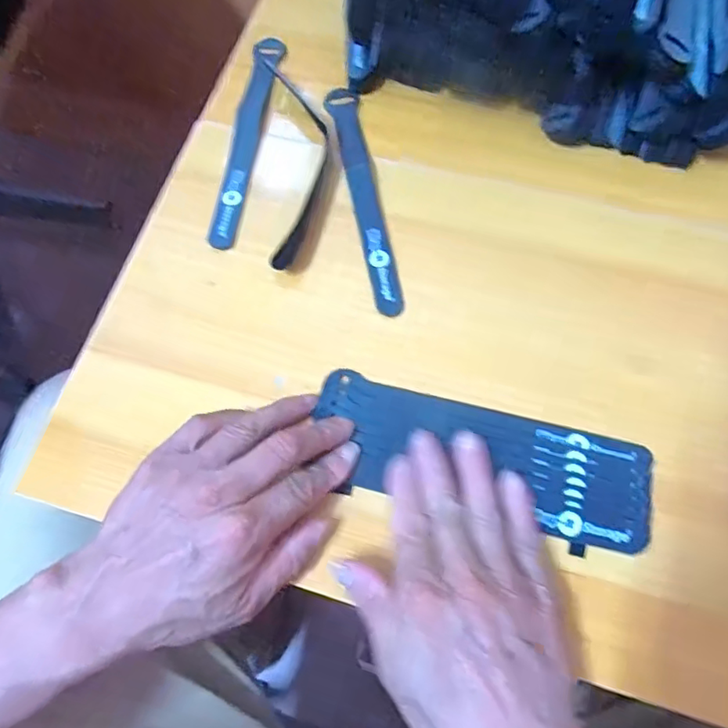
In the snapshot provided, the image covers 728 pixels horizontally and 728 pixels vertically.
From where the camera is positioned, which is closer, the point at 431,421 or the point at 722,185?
the point at 431,421

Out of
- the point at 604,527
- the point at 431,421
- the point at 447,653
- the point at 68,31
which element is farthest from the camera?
the point at 68,31

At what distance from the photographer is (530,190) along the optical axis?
16.84 inches

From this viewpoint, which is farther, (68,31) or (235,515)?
(68,31)

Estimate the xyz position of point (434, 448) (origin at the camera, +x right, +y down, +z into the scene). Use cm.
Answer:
(4.1, 4.9, 32.6)

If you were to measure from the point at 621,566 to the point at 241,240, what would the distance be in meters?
0.32

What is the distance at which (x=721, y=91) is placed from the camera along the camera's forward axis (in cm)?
36.2

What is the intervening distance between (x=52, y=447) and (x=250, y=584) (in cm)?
16.7

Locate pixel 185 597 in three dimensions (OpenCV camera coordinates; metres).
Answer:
(-0.087, 0.114, 0.274)

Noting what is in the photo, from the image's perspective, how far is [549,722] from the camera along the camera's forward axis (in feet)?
0.83

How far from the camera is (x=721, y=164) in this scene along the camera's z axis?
40.1 cm

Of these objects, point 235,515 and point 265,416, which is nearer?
point 235,515

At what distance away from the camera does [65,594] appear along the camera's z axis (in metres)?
0.27

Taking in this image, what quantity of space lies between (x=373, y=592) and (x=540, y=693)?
0.09m

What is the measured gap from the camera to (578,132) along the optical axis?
401 mm

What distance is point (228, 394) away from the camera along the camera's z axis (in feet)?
1.32

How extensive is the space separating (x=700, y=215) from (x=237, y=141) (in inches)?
13.43

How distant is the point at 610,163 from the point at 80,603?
1.444 feet

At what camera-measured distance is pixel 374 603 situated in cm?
29.2

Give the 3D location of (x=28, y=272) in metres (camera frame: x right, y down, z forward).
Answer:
(-0.545, -0.149, 0.908)

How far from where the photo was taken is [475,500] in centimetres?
31.1

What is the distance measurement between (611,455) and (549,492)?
0.148 ft

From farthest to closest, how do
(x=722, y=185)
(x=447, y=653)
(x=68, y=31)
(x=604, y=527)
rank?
(x=68, y=31) > (x=722, y=185) > (x=604, y=527) > (x=447, y=653)
